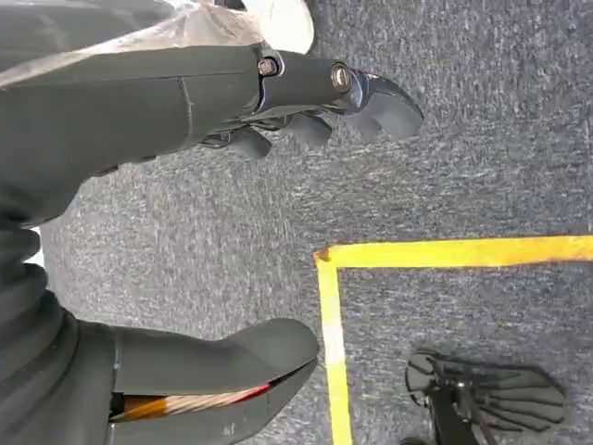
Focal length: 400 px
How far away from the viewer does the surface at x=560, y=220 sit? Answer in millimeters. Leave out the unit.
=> 516
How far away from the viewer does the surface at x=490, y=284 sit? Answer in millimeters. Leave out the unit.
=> 572
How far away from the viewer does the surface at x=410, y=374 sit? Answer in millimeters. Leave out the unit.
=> 645
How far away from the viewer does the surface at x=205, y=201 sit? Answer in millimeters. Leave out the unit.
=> 859
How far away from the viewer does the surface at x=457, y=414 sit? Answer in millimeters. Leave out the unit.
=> 565
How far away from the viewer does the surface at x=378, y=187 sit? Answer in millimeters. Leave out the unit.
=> 649
